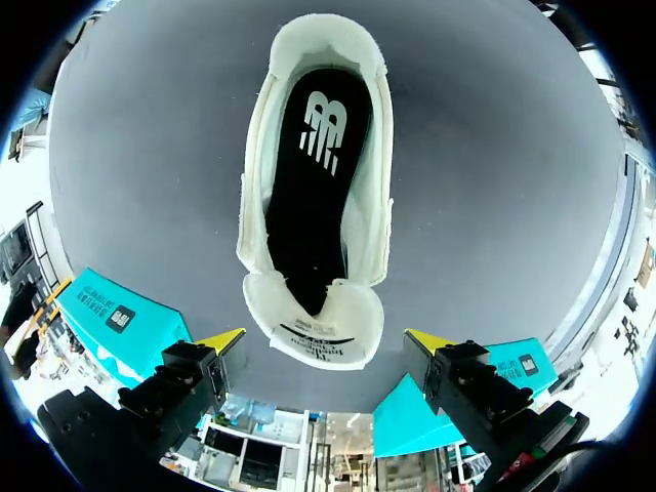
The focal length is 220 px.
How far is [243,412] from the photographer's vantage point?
1650 millimetres

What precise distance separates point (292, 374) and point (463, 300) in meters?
0.318

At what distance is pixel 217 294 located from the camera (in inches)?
10.52

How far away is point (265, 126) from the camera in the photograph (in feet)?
0.334

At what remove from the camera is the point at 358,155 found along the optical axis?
0.459 feet

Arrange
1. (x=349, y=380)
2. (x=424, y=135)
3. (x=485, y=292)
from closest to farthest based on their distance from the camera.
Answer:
(x=424, y=135) → (x=485, y=292) → (x=349, y=380)

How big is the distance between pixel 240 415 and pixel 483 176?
2.443 metres

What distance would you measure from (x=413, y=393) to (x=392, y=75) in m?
0.441

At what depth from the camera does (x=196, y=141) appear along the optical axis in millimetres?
173

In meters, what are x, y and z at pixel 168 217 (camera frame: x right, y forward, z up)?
(-0.196, 0.215, 0.041)

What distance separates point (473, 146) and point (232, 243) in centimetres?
27.8

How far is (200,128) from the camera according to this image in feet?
0.546

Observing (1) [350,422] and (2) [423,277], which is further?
(1) [350,422]

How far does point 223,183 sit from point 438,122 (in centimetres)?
21.7

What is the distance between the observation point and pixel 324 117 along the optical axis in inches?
5.07

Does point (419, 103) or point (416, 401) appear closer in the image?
point (419, 103)

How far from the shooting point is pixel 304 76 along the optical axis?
0.114 m

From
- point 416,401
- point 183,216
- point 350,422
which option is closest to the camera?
point 183,216

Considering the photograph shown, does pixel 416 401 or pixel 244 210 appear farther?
pixel 416 401

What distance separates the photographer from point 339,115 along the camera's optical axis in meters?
0.127

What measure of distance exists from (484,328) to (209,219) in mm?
439

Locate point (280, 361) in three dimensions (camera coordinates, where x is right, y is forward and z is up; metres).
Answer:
(-0.080, 0.334, -0.190)

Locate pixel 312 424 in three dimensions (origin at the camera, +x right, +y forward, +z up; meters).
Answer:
(-0.189, 2.157, -2.271)
